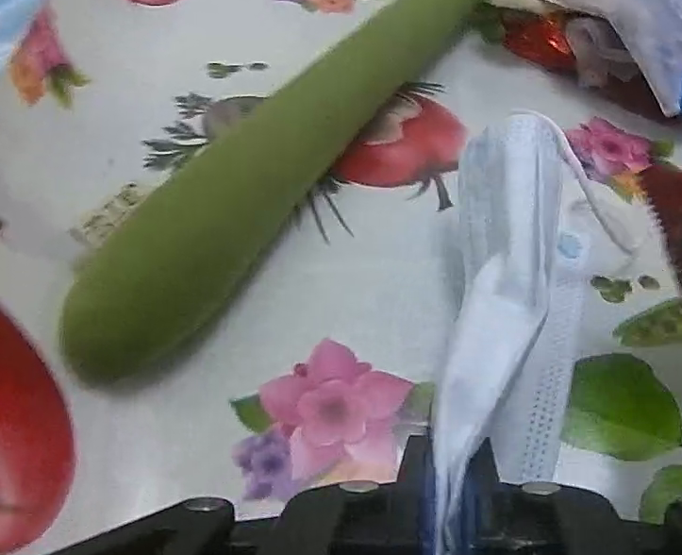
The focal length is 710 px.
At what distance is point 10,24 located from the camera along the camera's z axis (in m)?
0.306

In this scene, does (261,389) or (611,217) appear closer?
(261,389)

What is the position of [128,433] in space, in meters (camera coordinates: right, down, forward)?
(-0.057, 0.040, 0.178)

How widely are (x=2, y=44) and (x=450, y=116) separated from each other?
211 millimetres

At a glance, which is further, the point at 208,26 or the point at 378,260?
the point at 208,26

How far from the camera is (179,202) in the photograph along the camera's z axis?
7.87 inches

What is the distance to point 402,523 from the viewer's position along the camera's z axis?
0.097m

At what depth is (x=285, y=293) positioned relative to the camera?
215 mm

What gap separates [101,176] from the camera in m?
0.230

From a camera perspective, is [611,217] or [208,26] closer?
[611,217]

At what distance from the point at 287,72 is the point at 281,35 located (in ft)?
0.109

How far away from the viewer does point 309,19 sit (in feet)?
1.082

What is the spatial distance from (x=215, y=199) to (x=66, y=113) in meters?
0.075

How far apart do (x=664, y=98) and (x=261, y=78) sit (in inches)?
6.76

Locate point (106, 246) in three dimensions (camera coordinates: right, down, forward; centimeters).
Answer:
(-6.6, -0.9, 19.0)

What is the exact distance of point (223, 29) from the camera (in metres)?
0.317

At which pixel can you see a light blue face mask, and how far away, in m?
(518,264), 0.164 m

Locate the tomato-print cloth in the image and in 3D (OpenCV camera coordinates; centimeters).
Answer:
(263, 9), at (-4.1, -13.2, 33.2)

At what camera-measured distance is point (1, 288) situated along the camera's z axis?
0.173 m
